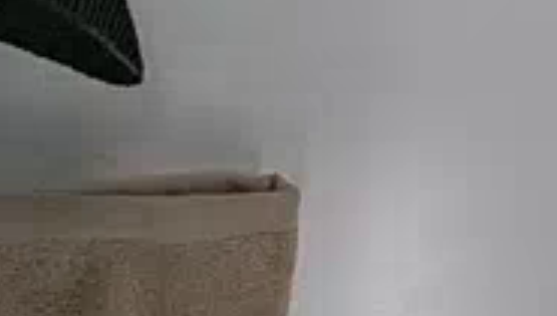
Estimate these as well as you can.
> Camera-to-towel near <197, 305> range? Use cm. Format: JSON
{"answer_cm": 25.3}
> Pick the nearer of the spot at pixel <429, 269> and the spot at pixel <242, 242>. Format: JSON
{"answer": "spot at pixel <242, 242>"}
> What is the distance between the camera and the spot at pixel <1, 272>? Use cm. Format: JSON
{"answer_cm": 22.6}
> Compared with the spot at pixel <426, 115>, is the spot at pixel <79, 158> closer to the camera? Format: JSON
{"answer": true}
